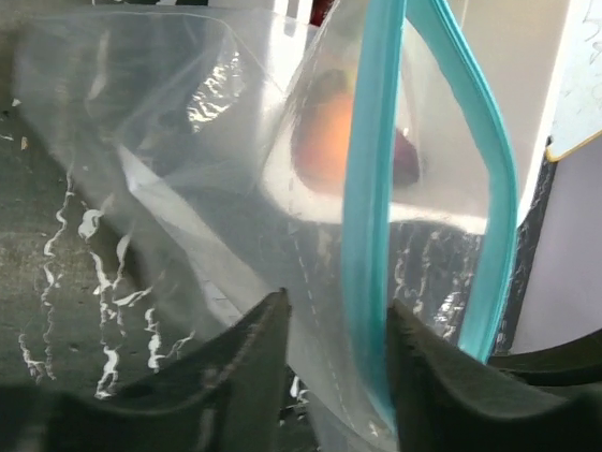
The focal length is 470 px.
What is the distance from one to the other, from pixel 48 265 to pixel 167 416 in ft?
1.016

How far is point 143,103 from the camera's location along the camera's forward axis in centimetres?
32.8

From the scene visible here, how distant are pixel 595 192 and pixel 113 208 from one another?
793mm

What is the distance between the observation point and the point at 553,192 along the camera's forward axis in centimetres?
81.8

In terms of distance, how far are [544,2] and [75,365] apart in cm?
50.2

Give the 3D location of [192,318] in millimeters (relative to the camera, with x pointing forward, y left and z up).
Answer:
(397, 90, -78)

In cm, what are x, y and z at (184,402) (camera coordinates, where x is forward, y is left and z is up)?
(6.2, 1.5, -2.3)

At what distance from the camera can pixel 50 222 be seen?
0.316 m

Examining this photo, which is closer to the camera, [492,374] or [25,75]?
[492,374]

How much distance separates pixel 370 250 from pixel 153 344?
0.308m

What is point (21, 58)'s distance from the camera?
11.38 inches

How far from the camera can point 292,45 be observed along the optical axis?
230 mm

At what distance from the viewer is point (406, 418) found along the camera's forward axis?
0.089 metres

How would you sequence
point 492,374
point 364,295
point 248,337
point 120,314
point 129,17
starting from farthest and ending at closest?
point 120,314 > point 129,17 > point 364,295 > point 248,337 > point 492,374

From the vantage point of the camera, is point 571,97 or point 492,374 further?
point 571,97

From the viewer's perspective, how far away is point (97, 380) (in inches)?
14.07

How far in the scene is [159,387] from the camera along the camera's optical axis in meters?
0.074

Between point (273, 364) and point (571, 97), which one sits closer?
point (273, 364)

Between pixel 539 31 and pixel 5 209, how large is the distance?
45.5 centimetres

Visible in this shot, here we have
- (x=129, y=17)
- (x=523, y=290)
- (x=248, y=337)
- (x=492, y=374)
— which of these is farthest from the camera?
(x=523, y=290)

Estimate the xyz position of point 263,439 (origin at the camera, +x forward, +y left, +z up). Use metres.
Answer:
(0.105, 0.008, -0.049)

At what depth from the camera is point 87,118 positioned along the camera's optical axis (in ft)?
1.041

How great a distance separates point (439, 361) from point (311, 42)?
190mm
